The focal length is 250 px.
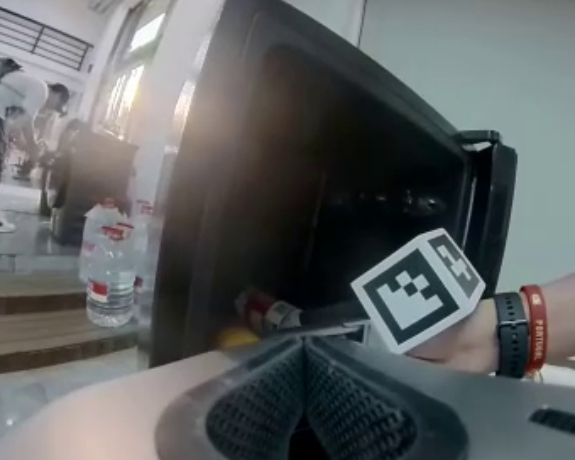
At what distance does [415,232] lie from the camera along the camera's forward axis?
37.1 cm

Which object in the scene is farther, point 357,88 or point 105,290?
point 105,290

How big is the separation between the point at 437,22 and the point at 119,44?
6864 mm

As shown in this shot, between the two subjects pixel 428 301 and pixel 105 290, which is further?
pixel 105 290

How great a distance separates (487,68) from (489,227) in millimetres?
1521

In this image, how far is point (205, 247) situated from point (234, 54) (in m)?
0.124

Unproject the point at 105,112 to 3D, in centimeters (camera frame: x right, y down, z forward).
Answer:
(-367.2, -229.2, 426.0)

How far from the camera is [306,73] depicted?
0.191 metres

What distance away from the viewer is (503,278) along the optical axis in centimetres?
108.3

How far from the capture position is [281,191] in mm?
533

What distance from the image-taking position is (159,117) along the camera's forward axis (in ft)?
7.992

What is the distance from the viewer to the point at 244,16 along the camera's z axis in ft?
0.454

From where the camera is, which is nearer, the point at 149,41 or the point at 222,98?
the point at 222,98

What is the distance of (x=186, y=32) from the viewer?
232.4 cm

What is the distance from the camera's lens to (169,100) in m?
2.350

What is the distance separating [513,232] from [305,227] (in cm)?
122.8

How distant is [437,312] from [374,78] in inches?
8.01

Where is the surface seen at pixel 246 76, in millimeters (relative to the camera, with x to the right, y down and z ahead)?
(-28, -99, 149)

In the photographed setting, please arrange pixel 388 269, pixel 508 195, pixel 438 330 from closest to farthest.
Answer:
pixel 438 330, pixel 388 269, pixel 508 195

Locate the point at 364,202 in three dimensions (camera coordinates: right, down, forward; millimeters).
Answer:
(131, -47, 421)

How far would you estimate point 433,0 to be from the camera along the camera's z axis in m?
1.221

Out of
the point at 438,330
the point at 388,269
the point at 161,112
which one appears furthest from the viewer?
the point at 161,112

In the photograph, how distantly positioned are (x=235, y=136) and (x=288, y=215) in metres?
0.401
